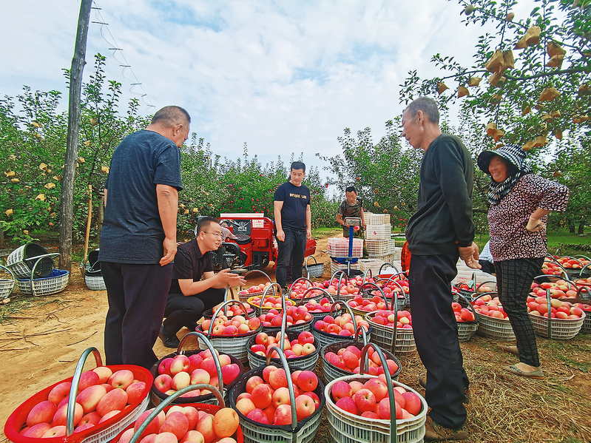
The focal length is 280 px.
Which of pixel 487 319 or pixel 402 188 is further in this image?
pixel 402 188

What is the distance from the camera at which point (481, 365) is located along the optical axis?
110 inches

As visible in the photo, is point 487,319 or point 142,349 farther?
point 487,319

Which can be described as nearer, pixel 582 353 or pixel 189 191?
pixel 582 353

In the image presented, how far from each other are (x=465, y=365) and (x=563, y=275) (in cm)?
341

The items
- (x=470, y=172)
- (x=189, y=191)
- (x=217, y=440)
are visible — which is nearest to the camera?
(x=217, y=440)

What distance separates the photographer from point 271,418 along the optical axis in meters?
1.68

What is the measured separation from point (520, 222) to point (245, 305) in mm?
3033

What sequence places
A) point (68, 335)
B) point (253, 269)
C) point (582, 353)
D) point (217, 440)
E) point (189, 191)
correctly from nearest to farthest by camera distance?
1. point (217, 440)
2. point (582, 353)
3. point (68, 335)
4. point (253, 269)
5. point (189, 191)

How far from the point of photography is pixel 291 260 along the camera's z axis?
5.62 metres

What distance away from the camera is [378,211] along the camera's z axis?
11.3 m

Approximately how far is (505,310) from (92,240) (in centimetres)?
1254

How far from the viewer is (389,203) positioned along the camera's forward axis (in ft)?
33.1

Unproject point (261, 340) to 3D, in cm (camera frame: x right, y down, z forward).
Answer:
(-31, 109, 255)

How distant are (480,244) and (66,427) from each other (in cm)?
1158

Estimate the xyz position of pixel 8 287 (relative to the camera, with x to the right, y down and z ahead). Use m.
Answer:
(-5.02, 1.15, 4.86)

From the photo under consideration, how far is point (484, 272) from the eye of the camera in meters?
5.53

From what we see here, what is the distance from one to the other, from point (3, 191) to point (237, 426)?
27.4 feet

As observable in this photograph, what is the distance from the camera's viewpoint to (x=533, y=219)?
8.38ft

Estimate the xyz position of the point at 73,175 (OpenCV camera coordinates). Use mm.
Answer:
(-4820, -997, 6038)

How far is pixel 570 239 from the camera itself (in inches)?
487

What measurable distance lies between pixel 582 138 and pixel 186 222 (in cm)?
1077

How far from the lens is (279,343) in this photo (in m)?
2.42
